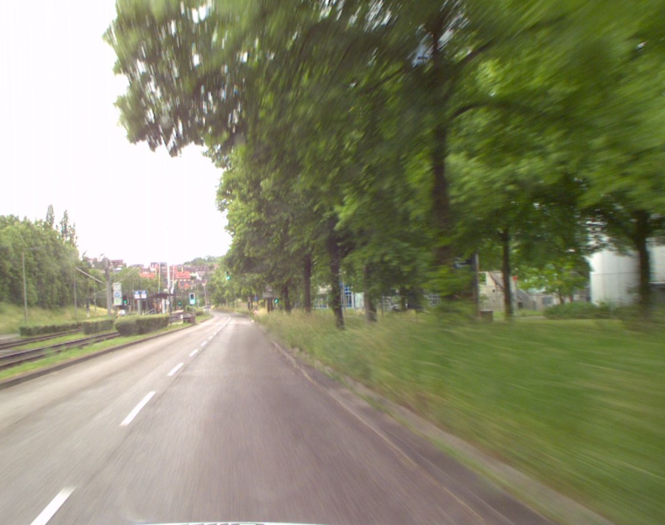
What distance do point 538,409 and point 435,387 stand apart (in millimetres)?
2272

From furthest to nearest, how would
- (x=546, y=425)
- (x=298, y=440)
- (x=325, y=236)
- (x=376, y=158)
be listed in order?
(x=325, y=236)
(x=376, y=158)
(x=298, y=440)
(x=546, y=425)

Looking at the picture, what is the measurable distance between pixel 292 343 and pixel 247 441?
1381 cm

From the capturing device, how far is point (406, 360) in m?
7.46

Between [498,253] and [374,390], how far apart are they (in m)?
26.6

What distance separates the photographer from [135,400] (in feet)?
31.2

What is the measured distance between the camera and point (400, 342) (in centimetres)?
873

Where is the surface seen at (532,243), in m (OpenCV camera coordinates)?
(7.90, -0.69, 26.28)

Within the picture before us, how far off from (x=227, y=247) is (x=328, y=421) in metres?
27.6

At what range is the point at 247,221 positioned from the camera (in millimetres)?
23517

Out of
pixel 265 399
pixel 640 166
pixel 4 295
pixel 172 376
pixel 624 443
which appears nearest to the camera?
pixel 624 443

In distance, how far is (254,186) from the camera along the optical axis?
1691cm

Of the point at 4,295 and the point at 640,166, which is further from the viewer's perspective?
the point at 4,295

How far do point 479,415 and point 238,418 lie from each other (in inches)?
143

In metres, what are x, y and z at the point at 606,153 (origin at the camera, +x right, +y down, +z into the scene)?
(4.12, -1.65, 10.34)

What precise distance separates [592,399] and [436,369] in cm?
230

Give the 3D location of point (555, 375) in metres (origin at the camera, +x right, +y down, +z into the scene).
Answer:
(1.64, 0.88, 4.83)

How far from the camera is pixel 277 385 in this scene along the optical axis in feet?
39.2

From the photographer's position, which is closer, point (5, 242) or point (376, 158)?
point (376, 158)

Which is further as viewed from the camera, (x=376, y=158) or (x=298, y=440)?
(x=376, y=158)

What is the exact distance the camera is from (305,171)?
1170 cm

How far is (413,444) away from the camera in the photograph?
6.13m

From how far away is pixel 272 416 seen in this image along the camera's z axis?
8103mm
